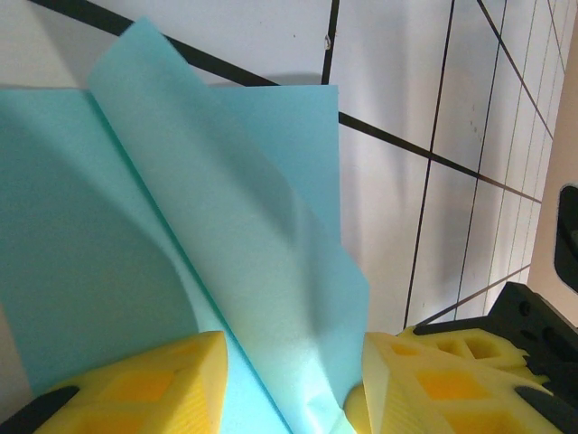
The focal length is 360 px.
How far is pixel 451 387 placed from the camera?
0.239ft

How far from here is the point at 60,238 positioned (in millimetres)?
66

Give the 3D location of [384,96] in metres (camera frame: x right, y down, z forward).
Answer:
(0.040, -0.050, 0.146)

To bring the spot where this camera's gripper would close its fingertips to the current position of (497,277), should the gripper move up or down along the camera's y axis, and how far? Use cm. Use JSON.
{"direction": "down", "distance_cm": 2.7}

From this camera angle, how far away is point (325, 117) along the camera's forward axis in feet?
0.39

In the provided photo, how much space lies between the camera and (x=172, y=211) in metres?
0.08

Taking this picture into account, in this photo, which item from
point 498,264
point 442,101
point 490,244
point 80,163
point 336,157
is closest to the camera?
point 80,163

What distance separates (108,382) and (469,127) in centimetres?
24.6

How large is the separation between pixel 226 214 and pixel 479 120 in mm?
233

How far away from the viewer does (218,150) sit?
8.0 centimetres

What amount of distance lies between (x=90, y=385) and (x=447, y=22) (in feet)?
0.70

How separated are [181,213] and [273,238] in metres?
0.02

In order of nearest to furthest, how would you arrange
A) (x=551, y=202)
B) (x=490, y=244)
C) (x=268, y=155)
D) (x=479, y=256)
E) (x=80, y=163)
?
1. (x=80, y=163)
2. (x=268, y=155)
3. (x=479, y=256)
4. (x=490, y=244)
5. (x=551, y=202)

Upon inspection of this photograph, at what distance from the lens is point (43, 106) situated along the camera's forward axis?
0.200ft

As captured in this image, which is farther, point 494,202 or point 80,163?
point 494,202

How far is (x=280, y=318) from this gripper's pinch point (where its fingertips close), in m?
0.01

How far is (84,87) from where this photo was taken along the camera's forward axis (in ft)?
0.21

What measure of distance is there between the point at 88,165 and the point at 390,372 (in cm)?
7.1

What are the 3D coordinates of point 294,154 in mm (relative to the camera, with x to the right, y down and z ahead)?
(2, -20, 111)

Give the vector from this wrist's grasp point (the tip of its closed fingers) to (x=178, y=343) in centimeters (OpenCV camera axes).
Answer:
(-2.7, -0.5, -1.0)

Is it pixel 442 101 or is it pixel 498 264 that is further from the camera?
pixel 498 264

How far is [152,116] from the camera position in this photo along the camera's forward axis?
0.234ft

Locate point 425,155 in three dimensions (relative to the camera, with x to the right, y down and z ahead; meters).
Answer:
(0.073, -0.034, 0.188)

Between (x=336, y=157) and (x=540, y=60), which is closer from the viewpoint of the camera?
(x=336, y=157)

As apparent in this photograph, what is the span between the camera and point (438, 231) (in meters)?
0.22

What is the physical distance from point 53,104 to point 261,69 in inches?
2.06

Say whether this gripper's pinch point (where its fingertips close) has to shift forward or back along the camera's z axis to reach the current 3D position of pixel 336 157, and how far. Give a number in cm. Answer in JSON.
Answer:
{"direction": "forward", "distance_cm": 3.4}
